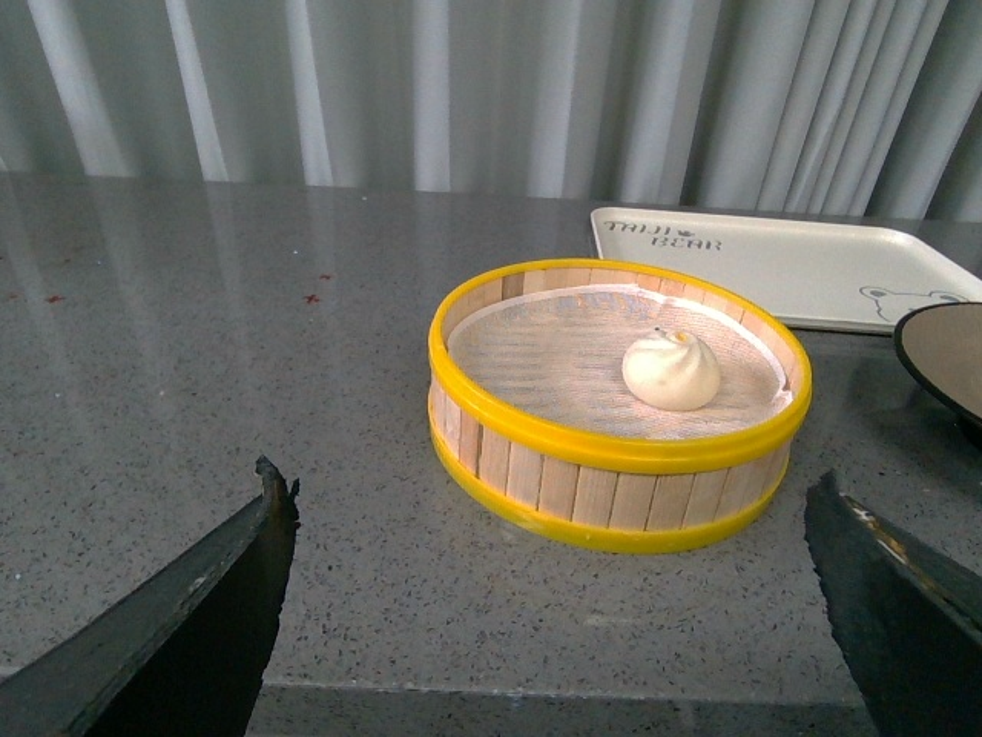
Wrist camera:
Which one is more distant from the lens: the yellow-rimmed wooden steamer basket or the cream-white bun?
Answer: the cream-white bun
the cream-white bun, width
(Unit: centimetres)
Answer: about 5.7 cm
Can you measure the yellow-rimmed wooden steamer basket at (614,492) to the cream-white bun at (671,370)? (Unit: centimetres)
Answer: about 9.9 cm
